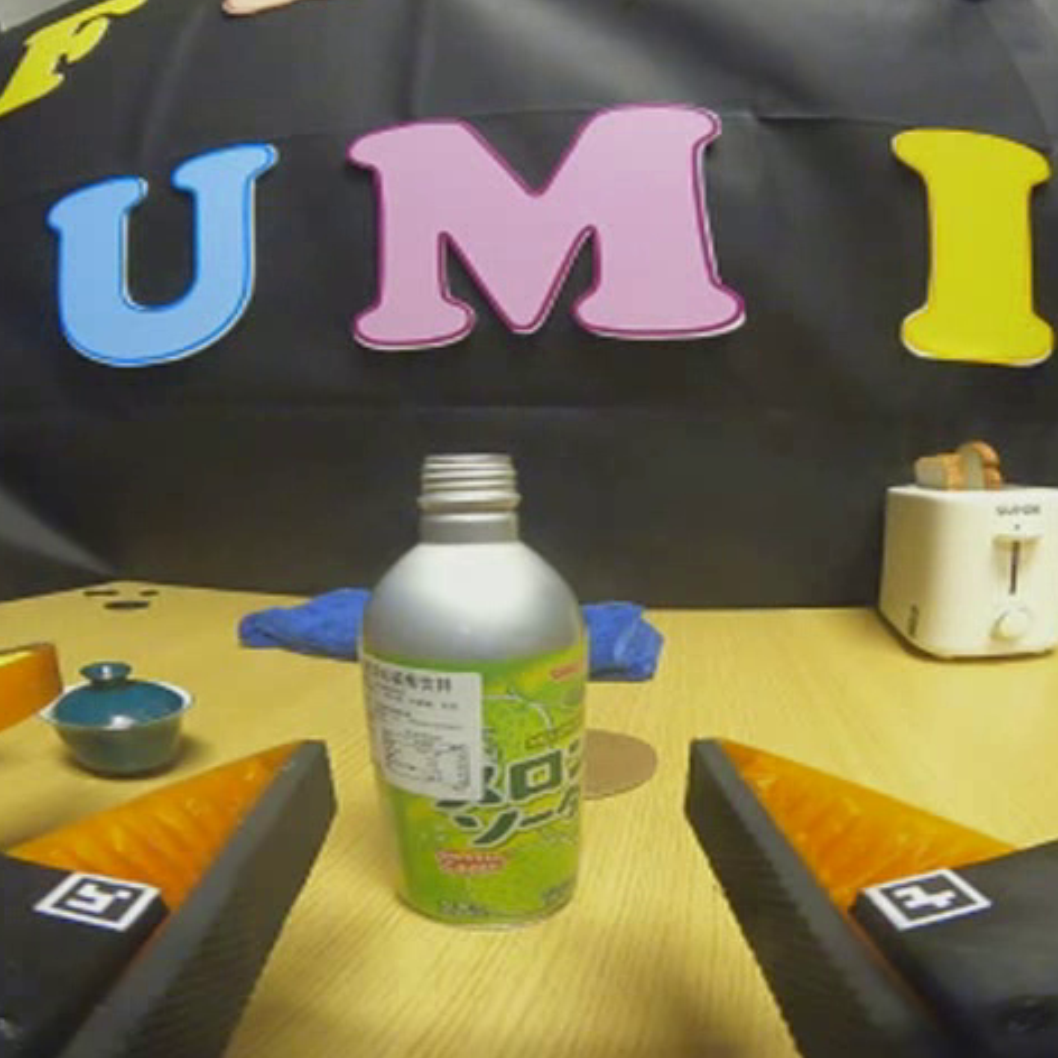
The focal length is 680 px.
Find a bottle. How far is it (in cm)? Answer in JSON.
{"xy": [471, 635], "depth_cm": 17.7}
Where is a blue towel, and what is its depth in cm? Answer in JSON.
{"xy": [312, 628], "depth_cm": 54.2}
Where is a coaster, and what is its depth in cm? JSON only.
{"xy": [622, 758], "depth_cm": 34.9}
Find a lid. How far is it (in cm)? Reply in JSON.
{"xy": [113, 702], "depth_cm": 30.4}
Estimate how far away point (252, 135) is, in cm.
56.7
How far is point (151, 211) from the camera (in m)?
0.608
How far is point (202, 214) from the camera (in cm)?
58.6
